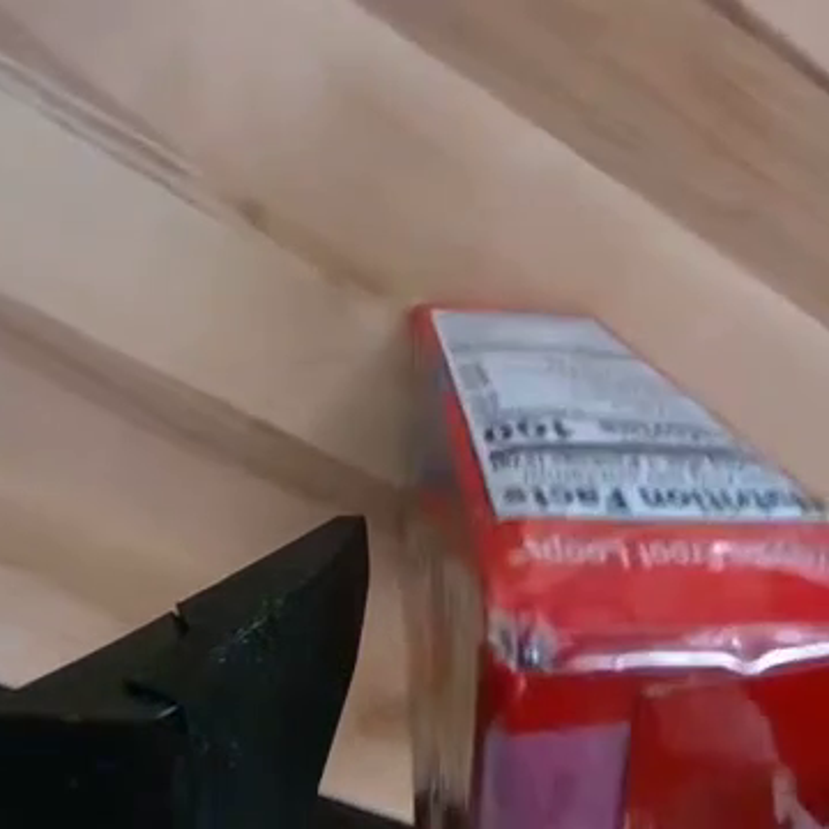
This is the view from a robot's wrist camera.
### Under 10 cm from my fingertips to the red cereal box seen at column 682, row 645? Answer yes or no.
yes

